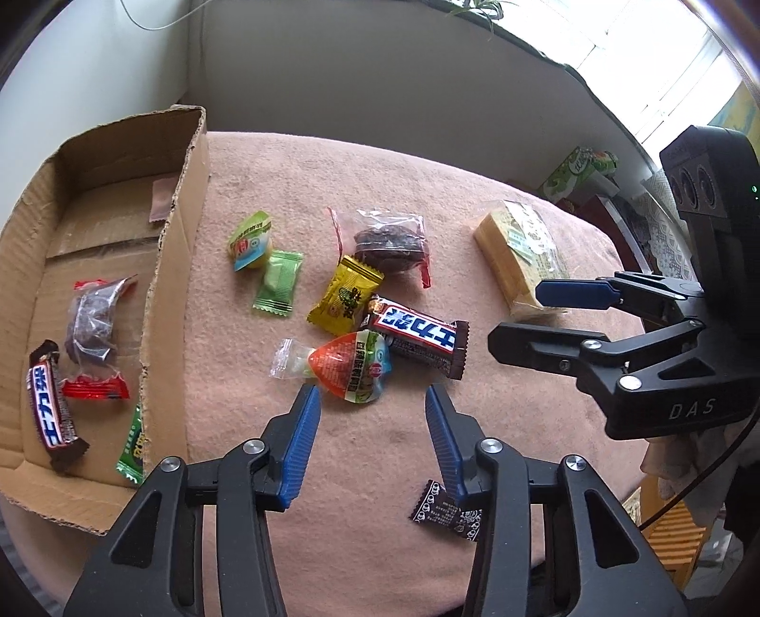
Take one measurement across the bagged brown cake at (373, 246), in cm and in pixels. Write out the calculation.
Real span ≈ 6.2 cm
Endpoints: (338, 243), (429, 252)
Apparent span = sqrt((429 - 338)^2 + (252 - 243)^2) = 91 px
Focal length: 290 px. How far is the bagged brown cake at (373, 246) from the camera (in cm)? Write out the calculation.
Distance from the camera = focal length * real span / apparent span = 290 * 6.2 / 91 = 19.8 cm
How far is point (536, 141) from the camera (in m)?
0.662
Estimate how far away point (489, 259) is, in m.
0.246
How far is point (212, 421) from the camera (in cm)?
13.6
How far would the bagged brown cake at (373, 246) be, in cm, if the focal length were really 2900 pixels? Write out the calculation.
Distance from the camera = focal length * real span / apparent span = 2900 * 6.2 / 91 = 197.6 cm
